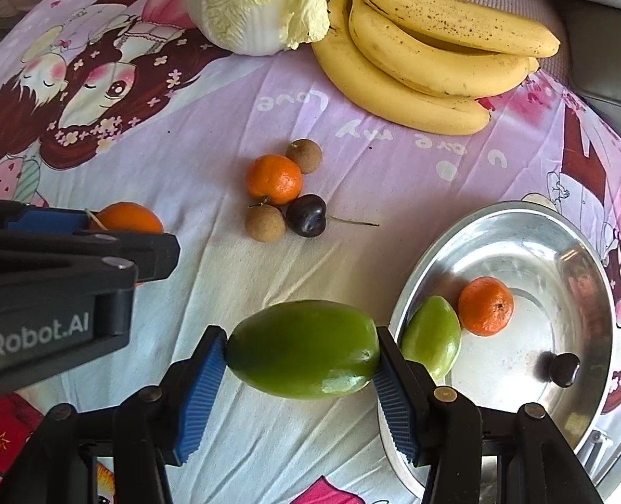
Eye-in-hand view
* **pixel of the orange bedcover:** Orange bedcover not visible.
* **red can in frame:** N.
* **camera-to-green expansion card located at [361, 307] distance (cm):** Not in view.
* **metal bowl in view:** Y.
